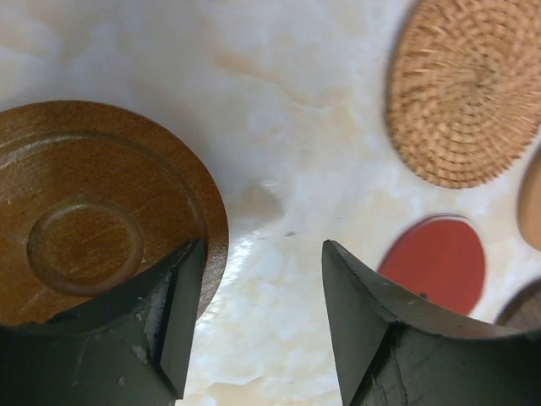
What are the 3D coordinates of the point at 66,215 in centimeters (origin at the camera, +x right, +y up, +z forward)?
(-7.5, -0.4, 13.1)

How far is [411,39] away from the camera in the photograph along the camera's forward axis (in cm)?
16.2

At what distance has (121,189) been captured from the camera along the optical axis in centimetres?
13.5

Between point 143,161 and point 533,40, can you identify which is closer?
point 143,161

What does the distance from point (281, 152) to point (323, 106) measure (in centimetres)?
2.8

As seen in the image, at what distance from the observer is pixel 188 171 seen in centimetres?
14.4

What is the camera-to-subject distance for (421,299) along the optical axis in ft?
0.290

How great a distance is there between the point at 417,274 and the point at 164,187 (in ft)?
0.495

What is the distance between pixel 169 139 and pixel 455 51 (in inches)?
5.37

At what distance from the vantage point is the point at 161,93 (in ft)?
0.449

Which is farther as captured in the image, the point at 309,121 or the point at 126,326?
the point at 309,121

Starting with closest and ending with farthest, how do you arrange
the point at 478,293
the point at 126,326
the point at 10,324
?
1. the point at 126,326
2. the point at 10,324
3. the point at 478,293

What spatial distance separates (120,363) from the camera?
2.47 inches

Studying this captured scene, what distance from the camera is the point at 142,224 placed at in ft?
0.462

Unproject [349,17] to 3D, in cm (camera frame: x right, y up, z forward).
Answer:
(3.3, 7.8, 15.4)

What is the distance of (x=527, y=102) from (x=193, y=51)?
0.177 metres

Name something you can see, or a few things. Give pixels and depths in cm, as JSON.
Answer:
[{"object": "ringed brown coaster", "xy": [64, 211], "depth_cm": 13.0}]

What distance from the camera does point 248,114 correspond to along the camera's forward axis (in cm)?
15.1
